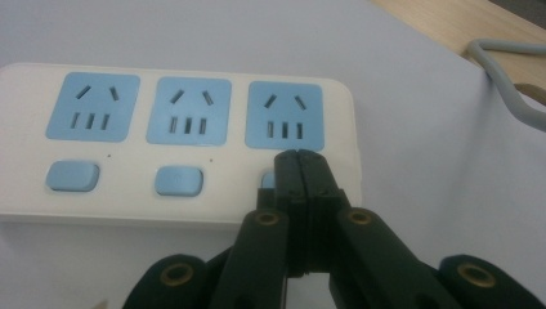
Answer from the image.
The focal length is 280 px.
Measure how far the power strip near (x=180, y=138) and the spot at pixel (x=141, y=258) are from each other. Reply in plain English. I'd say 60 mm.
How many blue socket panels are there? Three
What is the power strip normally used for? Plugging in several electrical devices
Need to know how much deeper the spot at pixel (x=443, y=191) is than the power strip near (x=180, y=138). Reply in plain English. Around 29 mm, I think.
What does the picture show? A black robot gripper is over a white power strip with blue sockets and switches, lying on a pale grey surface with a grey cable at the upper right.
